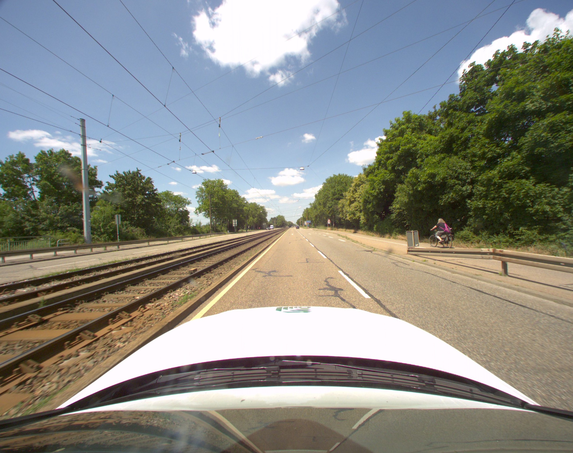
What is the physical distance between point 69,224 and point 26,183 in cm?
684

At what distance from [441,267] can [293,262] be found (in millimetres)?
5451

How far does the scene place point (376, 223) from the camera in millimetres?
26645

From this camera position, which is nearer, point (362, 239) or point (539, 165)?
point (539, 165)

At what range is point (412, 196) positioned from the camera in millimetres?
15200

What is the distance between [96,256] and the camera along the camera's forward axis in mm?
16775

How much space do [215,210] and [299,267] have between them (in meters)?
61.2

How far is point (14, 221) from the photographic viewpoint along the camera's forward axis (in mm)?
18936

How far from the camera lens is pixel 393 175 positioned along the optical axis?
2058cm

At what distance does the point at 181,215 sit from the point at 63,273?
3903cm

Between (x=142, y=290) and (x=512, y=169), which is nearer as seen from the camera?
(x=142, y=290)

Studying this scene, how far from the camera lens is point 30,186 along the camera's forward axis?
2251 cm

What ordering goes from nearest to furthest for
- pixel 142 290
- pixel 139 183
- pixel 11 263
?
1. pixel 142 290
2. pixel 11 263
3. pixel 139 183

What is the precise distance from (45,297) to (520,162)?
1707 cm

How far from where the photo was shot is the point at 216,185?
64805 millimetres

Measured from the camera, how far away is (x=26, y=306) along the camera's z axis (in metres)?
4.19

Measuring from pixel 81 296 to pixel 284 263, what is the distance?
6.26 m

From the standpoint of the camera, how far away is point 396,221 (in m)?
20.3

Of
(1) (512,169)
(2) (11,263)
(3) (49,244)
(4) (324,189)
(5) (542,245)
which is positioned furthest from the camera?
(4) (324,189)

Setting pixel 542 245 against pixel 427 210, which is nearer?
pixel 542 245

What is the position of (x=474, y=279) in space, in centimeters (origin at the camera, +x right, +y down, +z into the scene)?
(518, 152, 602)

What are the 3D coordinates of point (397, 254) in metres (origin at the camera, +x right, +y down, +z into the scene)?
(5.45, 1.46, 10.96)

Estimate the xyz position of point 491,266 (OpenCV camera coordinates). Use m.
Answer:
(6.76, 1.36, 7.20)
